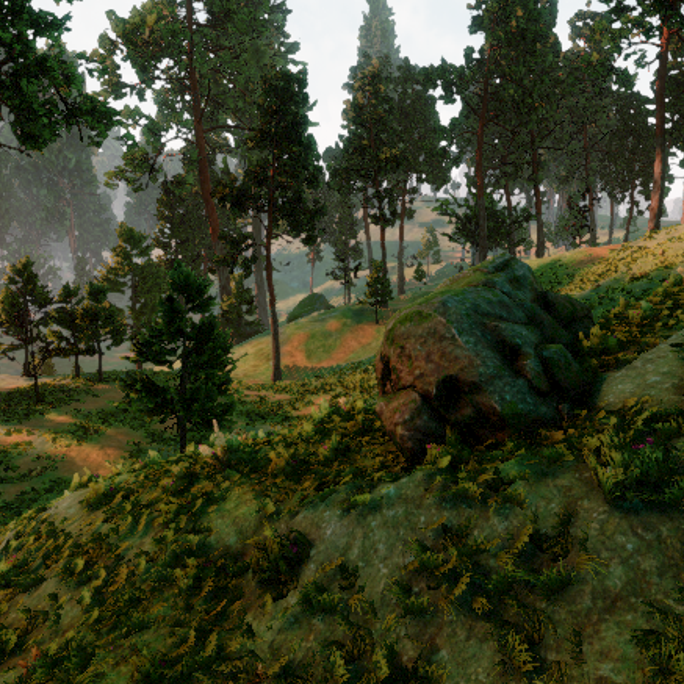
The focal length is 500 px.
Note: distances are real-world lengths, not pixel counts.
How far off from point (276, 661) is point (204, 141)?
6294 cm

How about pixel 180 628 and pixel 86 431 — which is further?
pixel 86 431

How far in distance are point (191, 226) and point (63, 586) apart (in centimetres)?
6566

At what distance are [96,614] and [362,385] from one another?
85.7 ft

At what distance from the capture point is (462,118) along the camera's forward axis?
182ft

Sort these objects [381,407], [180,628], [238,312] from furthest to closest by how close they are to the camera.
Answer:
[238,312] → [381,407] → [180,628]

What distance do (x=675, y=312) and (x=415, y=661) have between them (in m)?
8.35

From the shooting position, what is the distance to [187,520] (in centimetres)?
765

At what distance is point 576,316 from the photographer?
32.7ft

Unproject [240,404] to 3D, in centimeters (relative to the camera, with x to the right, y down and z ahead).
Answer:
(-617, 365, 3284)

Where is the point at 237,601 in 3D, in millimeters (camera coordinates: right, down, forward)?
(-1116, 2819, 6124)

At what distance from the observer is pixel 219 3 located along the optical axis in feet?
180

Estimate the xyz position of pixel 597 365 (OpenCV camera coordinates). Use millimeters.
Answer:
(4244, 362, 8036)

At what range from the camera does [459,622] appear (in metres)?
4.72

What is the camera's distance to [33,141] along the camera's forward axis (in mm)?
25243

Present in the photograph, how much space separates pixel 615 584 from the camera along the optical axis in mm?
4192

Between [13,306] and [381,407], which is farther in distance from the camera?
[13,306]

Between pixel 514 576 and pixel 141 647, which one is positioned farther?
pixel 141 647

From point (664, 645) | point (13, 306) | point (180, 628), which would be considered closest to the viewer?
point (664, 645)

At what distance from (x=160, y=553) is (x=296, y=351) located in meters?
38.4

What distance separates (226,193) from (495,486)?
34890mm

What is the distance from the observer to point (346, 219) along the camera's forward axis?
72.1 meters

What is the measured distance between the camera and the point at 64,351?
111ft
